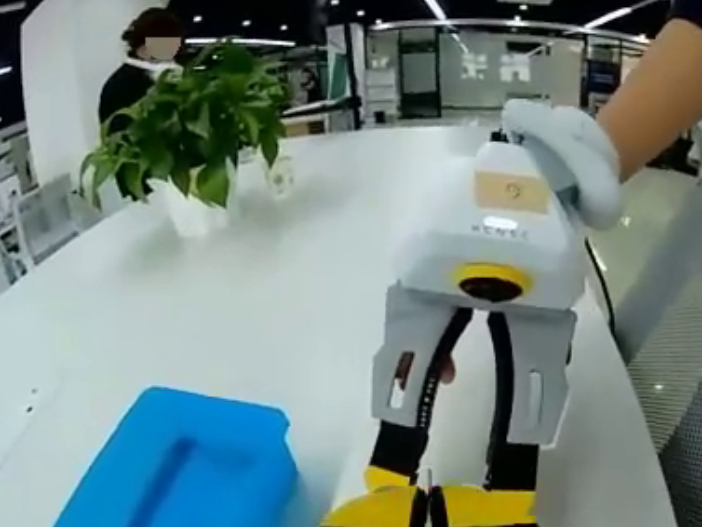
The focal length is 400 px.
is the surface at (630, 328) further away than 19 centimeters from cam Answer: Yep.
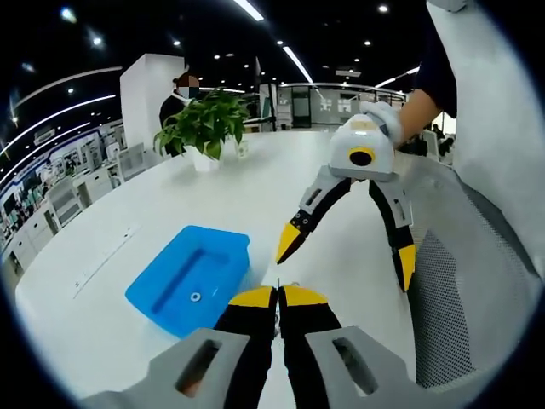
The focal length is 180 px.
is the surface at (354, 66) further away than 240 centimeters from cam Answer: Yep.
